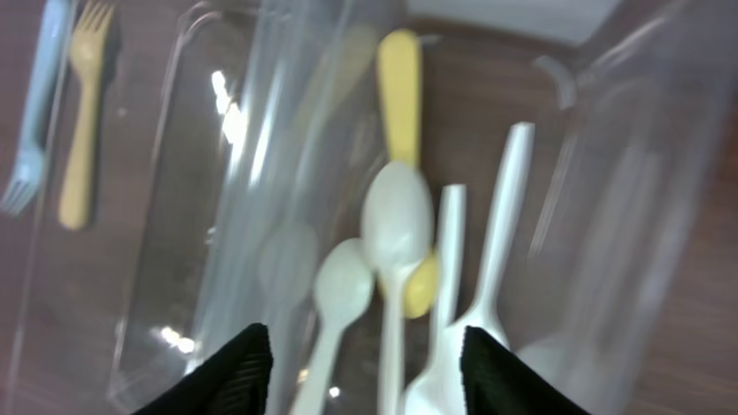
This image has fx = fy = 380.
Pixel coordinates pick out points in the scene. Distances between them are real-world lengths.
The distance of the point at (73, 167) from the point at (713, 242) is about 395 mm.
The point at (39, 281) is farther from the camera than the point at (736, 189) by 88 mm.
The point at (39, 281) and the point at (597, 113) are 387 mm apart.
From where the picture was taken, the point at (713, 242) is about 189 mm away.
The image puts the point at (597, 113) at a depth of 196 mm.
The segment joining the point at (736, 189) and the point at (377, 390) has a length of 219 mm.
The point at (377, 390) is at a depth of 226 mm.
